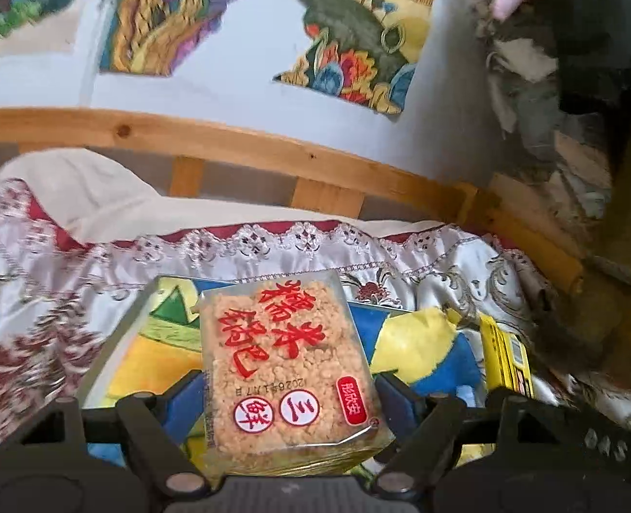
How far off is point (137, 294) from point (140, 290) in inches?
0.3 inches
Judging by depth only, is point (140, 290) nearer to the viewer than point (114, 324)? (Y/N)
N
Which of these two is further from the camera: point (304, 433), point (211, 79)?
Point (211, 79)
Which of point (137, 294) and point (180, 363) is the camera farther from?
Point (137, 294)
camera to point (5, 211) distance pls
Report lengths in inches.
12.0 inches
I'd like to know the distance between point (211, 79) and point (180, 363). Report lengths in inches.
17.1 inches
